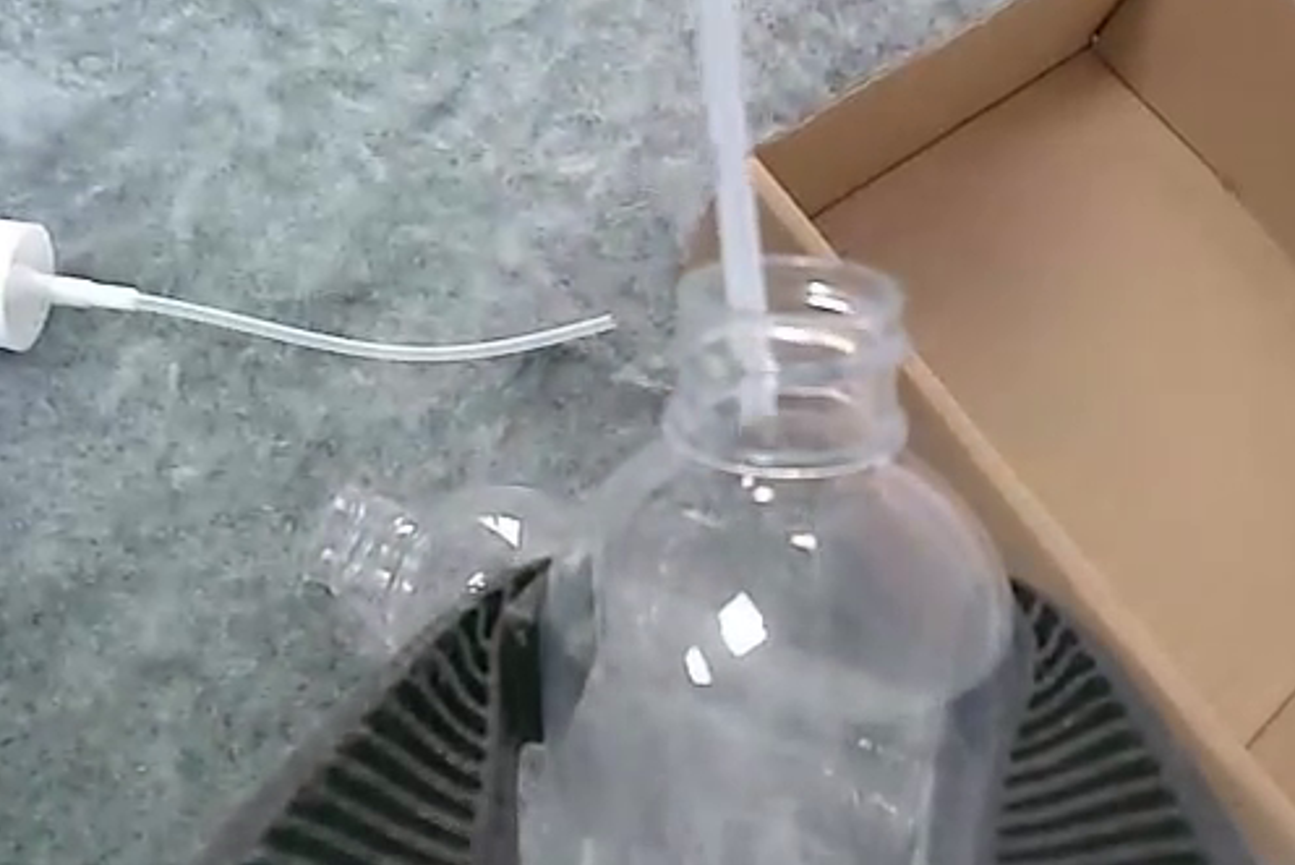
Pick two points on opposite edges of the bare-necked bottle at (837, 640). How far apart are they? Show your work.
Actual span ≈ 4.7 cm
Endpoints: (544, 640), (1011, 640)
Apparent span = 1011 − 544 = 467 px
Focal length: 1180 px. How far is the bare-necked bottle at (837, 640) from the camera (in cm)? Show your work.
Depth = focal length × actual span ÷ apparent span = 1180 × 4.7 ÷ 467 = 11.9 cm
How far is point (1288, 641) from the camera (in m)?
0.263
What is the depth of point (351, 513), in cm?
23.1
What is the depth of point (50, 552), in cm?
21.8
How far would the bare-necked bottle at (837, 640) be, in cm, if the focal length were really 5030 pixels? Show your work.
Depth = focal length × actual span ÷ apparent span = 5030 × 4.7 ÷ 467 = 50.6 cm
